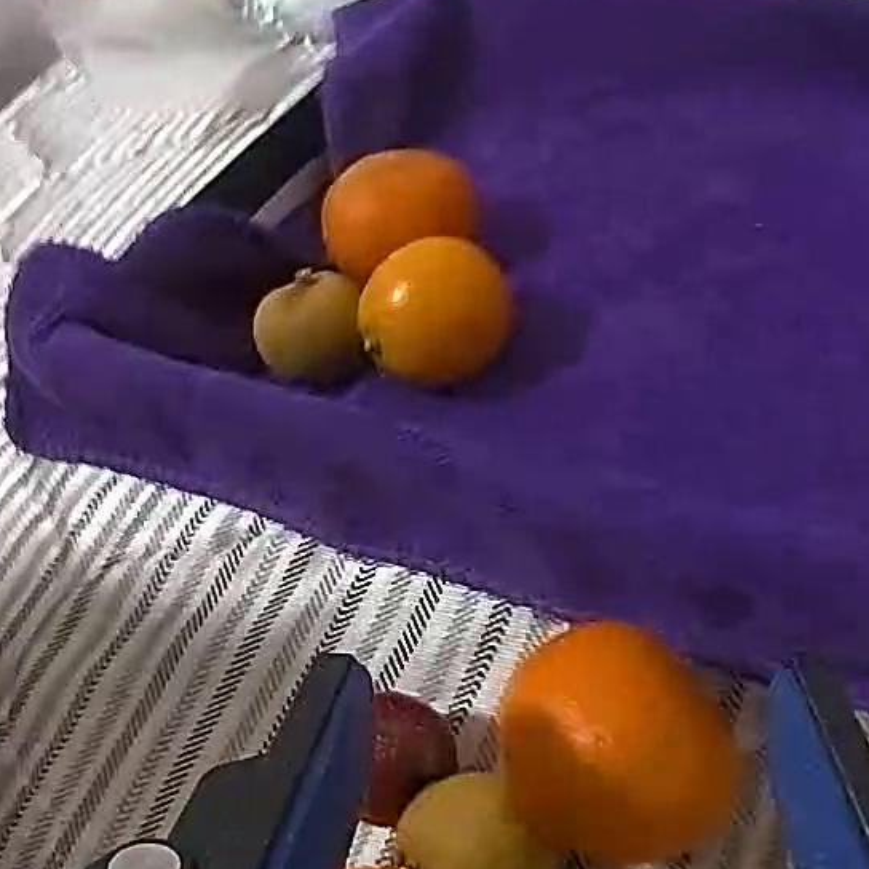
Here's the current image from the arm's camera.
Ignore everything else; how wide is the large orange?
1.3 inches
I want to know how far the yellow-green fruit at <476, 837> is from the camera.
5.5 inches
which one closer to camera, the greenish fruit at <310, 328> or the red fruit at <414, 749>?
the red fruit
Please tell me whether the purple towel or the large orange is farther from the camera.
the purple towel
